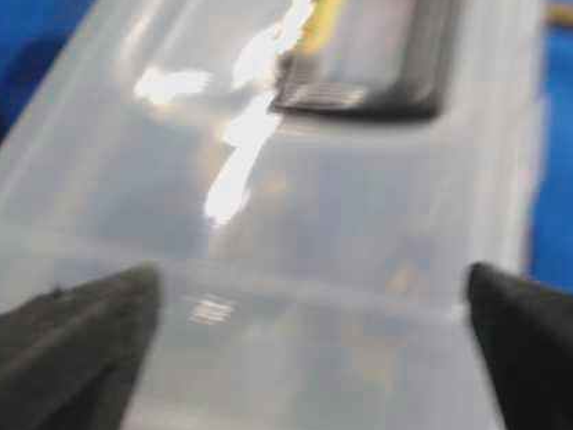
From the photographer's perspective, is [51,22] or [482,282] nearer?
[482,282]

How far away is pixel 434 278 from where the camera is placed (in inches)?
16.28

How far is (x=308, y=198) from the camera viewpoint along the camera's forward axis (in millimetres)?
450

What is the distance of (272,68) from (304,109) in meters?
0.04

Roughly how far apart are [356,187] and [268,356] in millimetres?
113

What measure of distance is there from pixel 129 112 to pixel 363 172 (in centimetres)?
13.3

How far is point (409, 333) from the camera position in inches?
15.49

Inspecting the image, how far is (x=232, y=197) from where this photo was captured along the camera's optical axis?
1.476 ft

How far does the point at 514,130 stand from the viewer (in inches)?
19.03

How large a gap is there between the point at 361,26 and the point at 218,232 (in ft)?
0.59

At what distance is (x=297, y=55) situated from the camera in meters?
0.52

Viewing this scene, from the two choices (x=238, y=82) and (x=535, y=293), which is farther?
(x=238, y=82)

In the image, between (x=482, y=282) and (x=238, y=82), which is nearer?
(x=482, y=282)

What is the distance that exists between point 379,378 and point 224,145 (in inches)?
6.38

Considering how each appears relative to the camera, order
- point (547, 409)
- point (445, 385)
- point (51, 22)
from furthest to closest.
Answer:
point (51, 22) → point (445, 385) → point (547, 409)

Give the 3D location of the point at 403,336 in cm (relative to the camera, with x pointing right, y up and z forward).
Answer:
(5.3, -5.5, 39.3)

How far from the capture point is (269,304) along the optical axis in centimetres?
40.3

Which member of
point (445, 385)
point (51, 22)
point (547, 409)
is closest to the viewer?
point (547, 409)

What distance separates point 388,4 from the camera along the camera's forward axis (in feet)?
1.82

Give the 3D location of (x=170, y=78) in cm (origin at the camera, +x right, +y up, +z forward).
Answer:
(-6.6, 7.8, 50.9)

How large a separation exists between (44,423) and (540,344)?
2.98 inches

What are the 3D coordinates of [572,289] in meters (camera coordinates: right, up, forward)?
(0.136, -0.035, 0.415)

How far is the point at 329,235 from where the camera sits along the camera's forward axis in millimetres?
432
